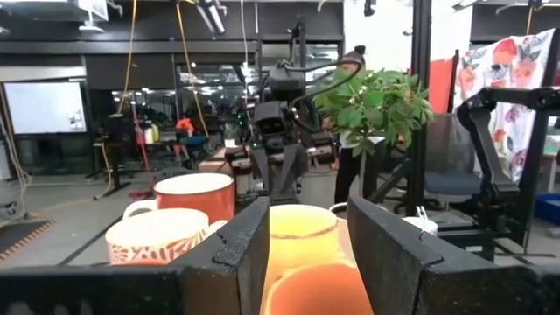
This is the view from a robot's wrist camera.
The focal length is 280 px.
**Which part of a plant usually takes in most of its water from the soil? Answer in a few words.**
The roots

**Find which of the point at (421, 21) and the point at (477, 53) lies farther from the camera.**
The point at (477, 53).

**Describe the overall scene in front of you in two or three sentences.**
Several mugs in warm colours and white are grouped close to your two dark gripper fingers. Behind them is a large indoor workspace with black robotic equipment, a leafy green plant and hanging cables. A bright whiteboard or screen stands at the left, and a colourful patterned cloth hangs at the right.

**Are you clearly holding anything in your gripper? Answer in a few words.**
Not clearly; mugs sit between the fingers

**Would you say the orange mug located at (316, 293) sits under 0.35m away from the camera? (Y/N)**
Y.

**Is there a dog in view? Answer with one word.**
No

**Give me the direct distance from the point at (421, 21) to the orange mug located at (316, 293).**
About 0.775m.

